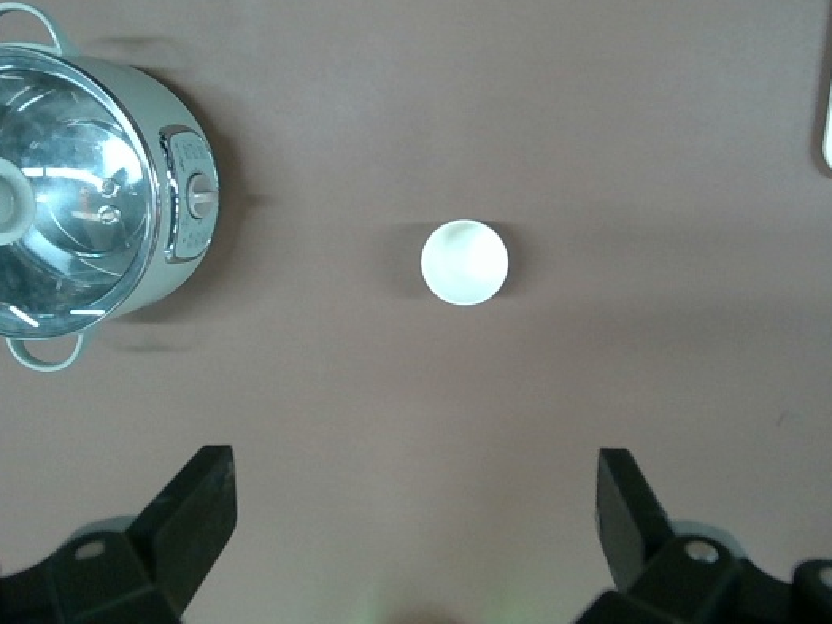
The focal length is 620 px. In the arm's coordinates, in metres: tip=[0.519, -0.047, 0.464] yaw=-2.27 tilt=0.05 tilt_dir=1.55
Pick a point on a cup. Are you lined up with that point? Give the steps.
Cup: at (466, 261)
Spot straight below the gripper: (461, 267)
Offset right in the image ≈ 0.004 m
Offset up in the image ≈ 0.006 m
Image right, in the arm's axes = (cos(yaw), sin(yaw)) = (cos(-2.27), sin(-2.27)) = (-0.644, -0.765)
Image up, in the arm's axes = (-sin(yaw), cos(yaw)) = (0.765, -0.644)
Move = offset right · image right + offset up · image up = 0.004 · (-0.644, -0.765) + 0.006 · (0.765, -0.644) = (0.002, -0.007) m
Target = tip + move = (0.519, -0.047) + (0.002, -0.007) = (0.521, -0.054) m
Length of the move = √(0.002² + (-0.007)²) = 0.007 m
Lined up (within 0.02 m)? 0.007 < 0.02, so yes
